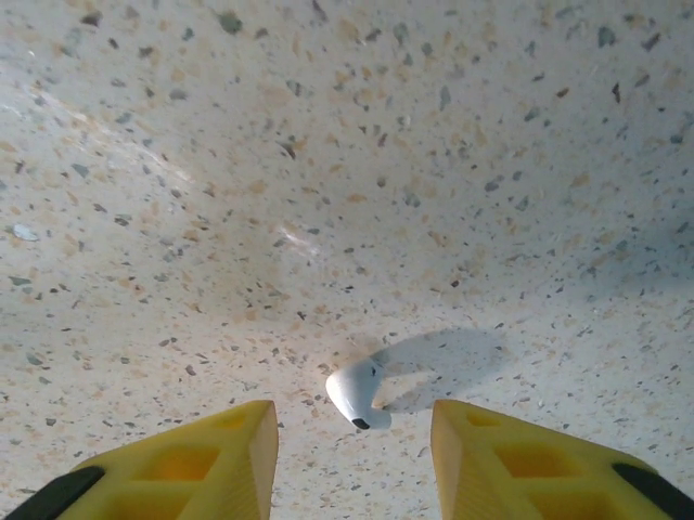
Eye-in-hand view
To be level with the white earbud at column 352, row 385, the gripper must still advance 2.3 cm.
